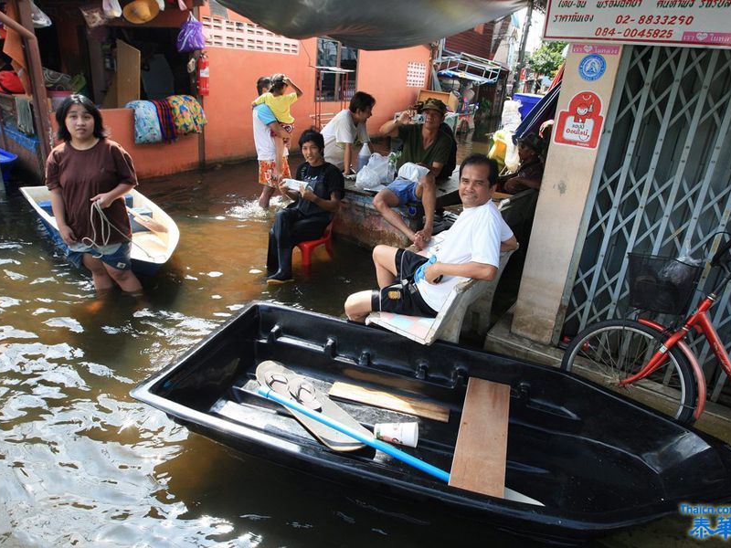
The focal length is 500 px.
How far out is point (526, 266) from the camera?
144 inches

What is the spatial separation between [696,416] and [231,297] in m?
3.78

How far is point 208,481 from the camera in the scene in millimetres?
2776

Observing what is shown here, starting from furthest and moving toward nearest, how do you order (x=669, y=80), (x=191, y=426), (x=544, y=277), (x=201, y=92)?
(x=201, y=92) > (x=544, y=277) > (x=669, y=80) > (x=191, y=426)

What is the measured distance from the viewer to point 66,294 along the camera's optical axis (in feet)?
15.0

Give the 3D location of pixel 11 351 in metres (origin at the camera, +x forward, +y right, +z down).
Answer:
(3.74, -2.65, 0.58)

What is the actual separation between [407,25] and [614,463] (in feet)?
13.4

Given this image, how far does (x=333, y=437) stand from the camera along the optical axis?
110 inches

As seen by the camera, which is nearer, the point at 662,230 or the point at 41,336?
the point at 662,230

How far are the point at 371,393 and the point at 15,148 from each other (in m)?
7.95

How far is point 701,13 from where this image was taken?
8.66ft

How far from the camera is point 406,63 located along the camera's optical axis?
49.6 feet

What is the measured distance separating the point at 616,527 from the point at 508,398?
0.97 m

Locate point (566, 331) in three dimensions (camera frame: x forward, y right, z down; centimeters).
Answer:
(376, 154, 44)

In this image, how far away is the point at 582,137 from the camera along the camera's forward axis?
126 inches

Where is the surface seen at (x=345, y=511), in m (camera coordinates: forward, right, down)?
(2.64, -0.10, 1.27)

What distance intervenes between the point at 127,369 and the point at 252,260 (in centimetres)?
212

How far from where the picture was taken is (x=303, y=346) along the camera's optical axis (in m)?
3.42

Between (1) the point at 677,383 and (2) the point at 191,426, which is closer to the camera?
(2) the point at 191,426

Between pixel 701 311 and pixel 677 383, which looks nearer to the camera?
pixel 701 311

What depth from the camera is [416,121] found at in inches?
210

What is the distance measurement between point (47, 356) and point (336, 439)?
2.42 metres

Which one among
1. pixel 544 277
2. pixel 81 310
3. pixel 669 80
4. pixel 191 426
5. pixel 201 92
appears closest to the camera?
pixel 191 426
